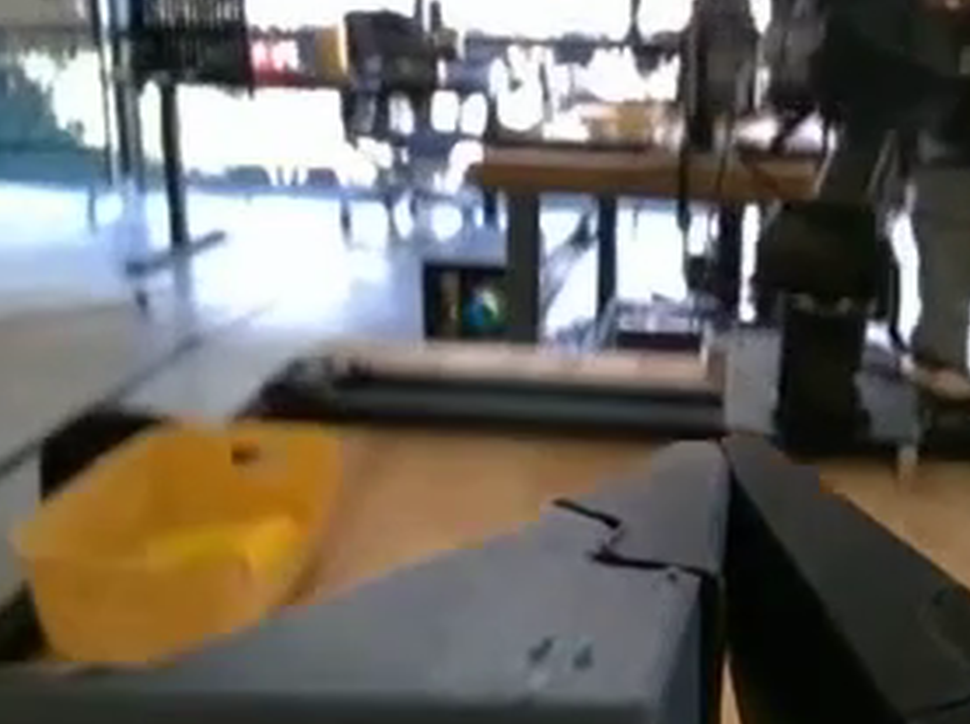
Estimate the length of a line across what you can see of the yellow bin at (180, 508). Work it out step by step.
Real size ≈ 15.6 cm
Edge pixels: (33, 594), (342, 471)
Apparent size = sqrt((342 - 33)^2 + (594 - 471)^2) = 333 px
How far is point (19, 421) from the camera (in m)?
2.938
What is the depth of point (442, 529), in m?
0.619
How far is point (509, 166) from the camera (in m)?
2.003
